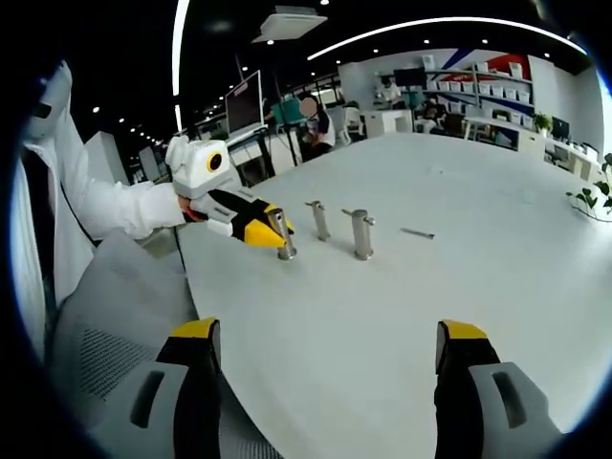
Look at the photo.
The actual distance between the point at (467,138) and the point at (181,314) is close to 346.7 cm.
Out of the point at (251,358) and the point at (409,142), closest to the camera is the point at (251,358).
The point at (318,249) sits 29.9 cm from the camera.
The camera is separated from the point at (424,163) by 51.5 cm.
